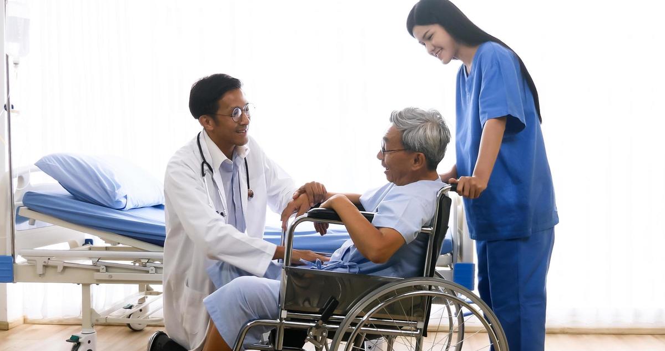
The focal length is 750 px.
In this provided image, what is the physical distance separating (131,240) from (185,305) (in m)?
0.45

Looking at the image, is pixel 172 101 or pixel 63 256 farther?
pixel 172 101

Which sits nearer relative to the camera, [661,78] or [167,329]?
[167,329]

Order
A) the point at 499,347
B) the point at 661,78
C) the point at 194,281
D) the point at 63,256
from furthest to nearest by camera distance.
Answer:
1. the point at 661,78
2. the point at 63,256
3. the point at 194,281
4. the point at 499,347

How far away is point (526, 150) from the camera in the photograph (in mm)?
2168

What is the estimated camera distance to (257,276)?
2.10 m

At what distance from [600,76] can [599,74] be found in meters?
0.01

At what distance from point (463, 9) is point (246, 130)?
159cm

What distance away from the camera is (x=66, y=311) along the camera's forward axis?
3717 mm

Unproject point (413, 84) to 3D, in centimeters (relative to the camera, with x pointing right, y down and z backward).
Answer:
(38, -43, -356)

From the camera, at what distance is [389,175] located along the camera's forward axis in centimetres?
203

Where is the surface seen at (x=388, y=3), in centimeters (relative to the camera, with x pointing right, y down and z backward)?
(27, -82, -359)

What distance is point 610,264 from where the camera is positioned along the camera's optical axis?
3484 millimetres

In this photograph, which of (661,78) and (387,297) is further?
(661,78)

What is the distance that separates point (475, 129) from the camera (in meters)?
2.21

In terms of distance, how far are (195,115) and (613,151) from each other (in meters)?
2.06

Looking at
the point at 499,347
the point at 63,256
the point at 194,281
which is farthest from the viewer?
the point at 63,256

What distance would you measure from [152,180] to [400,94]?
121cm

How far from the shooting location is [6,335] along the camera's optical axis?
3.52 metres

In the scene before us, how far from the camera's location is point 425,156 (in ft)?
6.56

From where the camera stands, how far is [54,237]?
3.12 meters

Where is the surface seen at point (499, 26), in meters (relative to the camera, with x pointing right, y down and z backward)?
(0.79, -0.70, -3.52)

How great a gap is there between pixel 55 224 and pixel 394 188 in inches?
54.8
